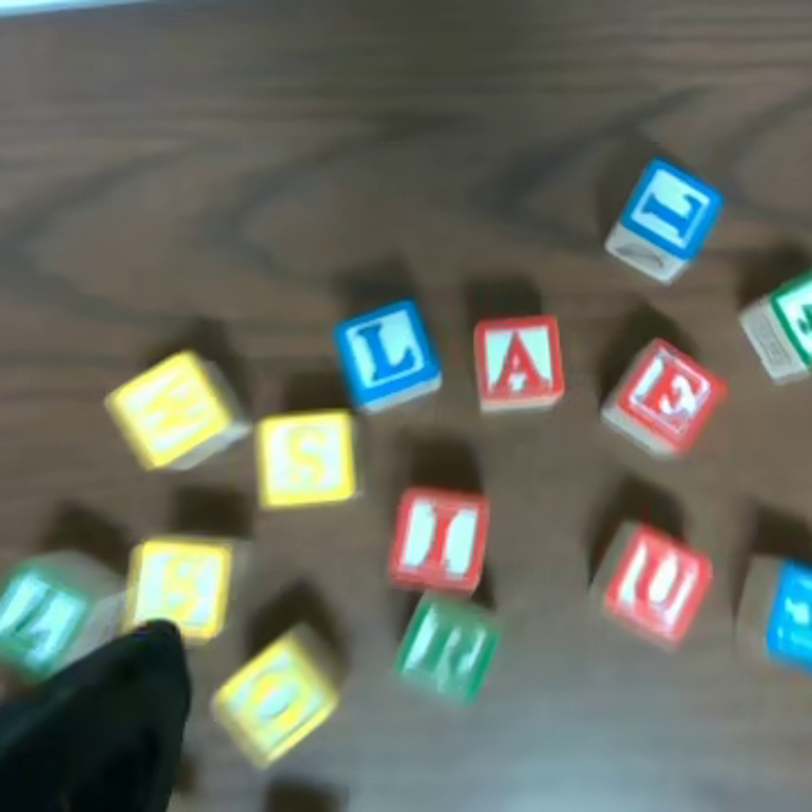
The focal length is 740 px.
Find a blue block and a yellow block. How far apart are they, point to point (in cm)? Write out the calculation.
Blue block: at (386, 357), depth ~ 25.6 cm
Yellow block: at (307, 440), depth ~ 25.2 cm
Offset across the image ~ 3.9 cm
Depth offset = 25.6 - 25.2 = 0.4 cm
Straight-line distance = sqrt(offset across the image**2 + depth offset**2) = sqrt(3.9**2 + 0.4**2) = 3.9 cm
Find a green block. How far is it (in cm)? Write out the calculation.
Pixel: (452, 634)
Edge pixels: (430, 692), (467, 605)
Span in the image = sqrt((467 - 430)**2 + (692 - 605)**2) = 95 px
Physical span ~ 3.1 cm
Depth = focal length * physical span / span in the image = 740 * 3.1 / 95 = 24.1 cm
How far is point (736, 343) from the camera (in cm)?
29.5
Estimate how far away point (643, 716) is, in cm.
27.9
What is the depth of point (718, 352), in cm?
29.4
